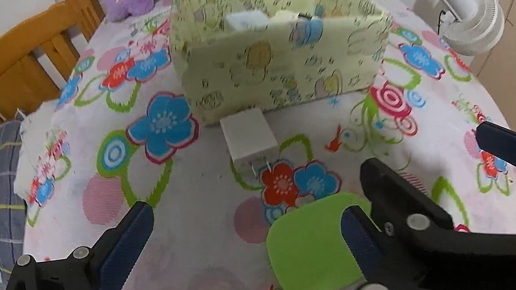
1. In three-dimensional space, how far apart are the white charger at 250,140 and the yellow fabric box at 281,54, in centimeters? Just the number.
7.4
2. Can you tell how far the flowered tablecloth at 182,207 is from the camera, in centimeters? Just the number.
19.1
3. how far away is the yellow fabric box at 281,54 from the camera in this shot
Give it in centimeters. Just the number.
17.0
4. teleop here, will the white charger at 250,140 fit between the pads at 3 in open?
yes
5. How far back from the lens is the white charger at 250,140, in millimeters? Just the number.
193
